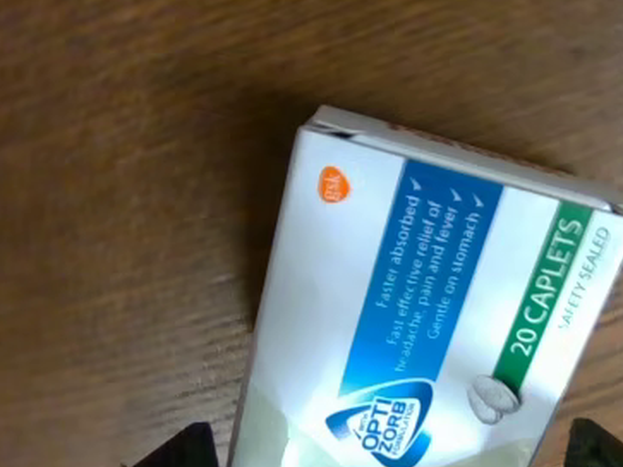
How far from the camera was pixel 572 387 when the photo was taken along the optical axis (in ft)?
0.366

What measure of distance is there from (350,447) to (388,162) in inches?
1.81

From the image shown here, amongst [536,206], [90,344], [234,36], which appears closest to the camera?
[536,206]

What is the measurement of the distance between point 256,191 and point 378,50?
0.033 meters

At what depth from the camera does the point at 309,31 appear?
0.094 meters

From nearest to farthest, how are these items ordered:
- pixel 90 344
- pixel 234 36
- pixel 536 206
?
pixel 536 206, pixel 234 36, pixel 90 344

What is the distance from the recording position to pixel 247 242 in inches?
4.24

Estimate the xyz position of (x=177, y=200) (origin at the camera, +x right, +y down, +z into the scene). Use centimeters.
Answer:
(-2.4, -0.6, 10.6)

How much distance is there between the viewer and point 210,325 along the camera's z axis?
115mm

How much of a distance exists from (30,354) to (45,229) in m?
0.028

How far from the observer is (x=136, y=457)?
12.7 cm

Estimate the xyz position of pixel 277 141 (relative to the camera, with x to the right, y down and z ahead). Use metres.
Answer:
(-0.006, -0.016, 0.101)

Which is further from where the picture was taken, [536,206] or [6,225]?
[6,225]

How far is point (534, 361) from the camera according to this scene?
79 mm

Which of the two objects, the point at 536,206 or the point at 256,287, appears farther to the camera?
the point at 256,287

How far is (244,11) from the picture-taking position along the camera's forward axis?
0.310ft

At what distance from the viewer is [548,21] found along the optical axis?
3.51 inches

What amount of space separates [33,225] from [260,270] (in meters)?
0.042

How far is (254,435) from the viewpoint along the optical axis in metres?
0.091

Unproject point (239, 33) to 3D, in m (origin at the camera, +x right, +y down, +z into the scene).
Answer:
(-0.011, -0.033, 0.096)

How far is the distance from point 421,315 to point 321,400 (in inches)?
0.84

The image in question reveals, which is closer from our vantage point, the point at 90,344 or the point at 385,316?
the point at 385,316

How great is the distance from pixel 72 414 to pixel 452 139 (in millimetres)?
97
